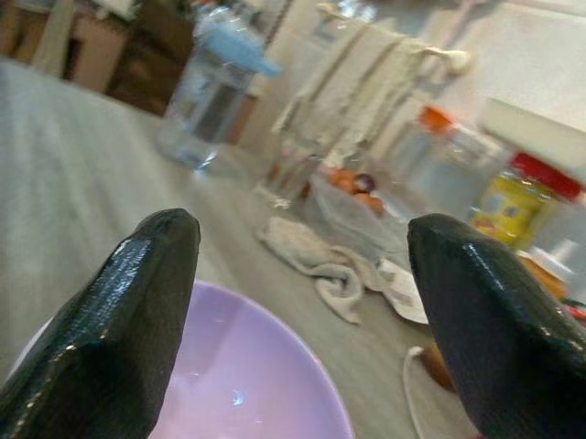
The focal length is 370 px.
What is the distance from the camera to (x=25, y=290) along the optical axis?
21.5 centimetres

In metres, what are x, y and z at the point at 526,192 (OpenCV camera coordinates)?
(0.329, -0.031, 0.515)

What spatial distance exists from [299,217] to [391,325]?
0.645 ft

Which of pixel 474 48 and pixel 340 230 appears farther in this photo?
pixel 474 48

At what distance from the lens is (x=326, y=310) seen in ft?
1.194

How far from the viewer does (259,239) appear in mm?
420

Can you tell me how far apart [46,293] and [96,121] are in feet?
1.018

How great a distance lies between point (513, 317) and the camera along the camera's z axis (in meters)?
0.058

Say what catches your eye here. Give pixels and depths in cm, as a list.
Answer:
- bowl (247, 380): 20.6 cm

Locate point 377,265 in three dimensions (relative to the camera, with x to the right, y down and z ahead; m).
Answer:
(0.109, 0.065, 0.469)

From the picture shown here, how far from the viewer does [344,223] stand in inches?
18.54

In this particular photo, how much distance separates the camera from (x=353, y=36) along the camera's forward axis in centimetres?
97.2

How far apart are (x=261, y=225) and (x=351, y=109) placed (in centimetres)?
58.7

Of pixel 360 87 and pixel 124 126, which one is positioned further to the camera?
pixel 360 87

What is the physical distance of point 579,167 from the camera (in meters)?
0.446

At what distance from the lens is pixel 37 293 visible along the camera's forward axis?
8.54 inches

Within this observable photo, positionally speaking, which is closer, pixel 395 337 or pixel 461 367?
pixel 461 367

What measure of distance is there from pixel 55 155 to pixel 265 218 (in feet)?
0.778
